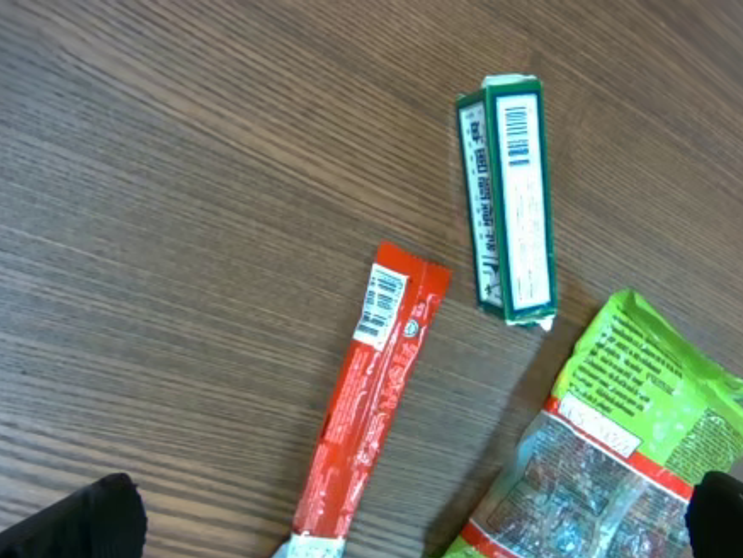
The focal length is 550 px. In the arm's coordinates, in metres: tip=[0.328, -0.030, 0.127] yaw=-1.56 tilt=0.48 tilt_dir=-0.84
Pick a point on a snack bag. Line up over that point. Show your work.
Snack bag: pixel (572, 541)
Spot straight below the gripper: (292, 340)
Error right in the picture ≈ 0.130 m
Error up in the picture ≈ -0.106 m
Picture right, in the arm's axes = (cos(yaw), sin(yaw)) = (cos(-1.56), sin(-1.56)) = (0.011, -1.000)
Picture up, in the arm's axes = (-sin(yaw), cos(yaw)) = (1.000, 0.011)
Move = error right · picture right + error up · picture up = 0.130 · (0.011, -1.000) + (-0.106) · (1.000, 0.011) = (-0.105, -0.131) m
New position = tip + move = (0.328, -0.030) + (-0.105, -0.131) = (0.223, -0.161) m
Distance to move = √((-0.105)² + (-0.131)²) = 0.168 m
Lined up before moving (within 0.02 m)? 0.168 ≥ 0.02, so no
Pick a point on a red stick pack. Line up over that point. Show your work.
Red stick pack: pixel (408, 281)
Spot straight below the gripper: (292, 340)
Error right in the picture ≈ 0.049 m
Error up in the picture ≈ 0.023 m
Picture right, in the arm's axes = (cos(yaw), sin(yaw)) = (cos(-1.56), sin(-1.56)) = (0.011, -1.000)
Picture up, in the arm's axes = (-sin(yaw), cos(yaw)) = (1.000, 0.011)
Move = error right · picture right + error up · picture up = 0.049 · (0.011, -1.000) + 0.023 · (1.000, 0.011) = (0.024, -0.049) m
New position = tip + move = (0.328, -0.030) + (0.024, -0.049) = (0.352, -0.079) m
Distance to move = √(0.024² + (-0.049)²) = 0.055 m
Lined up before moving (within 0.02 m)? 0.055 ≥ 0.02, so no
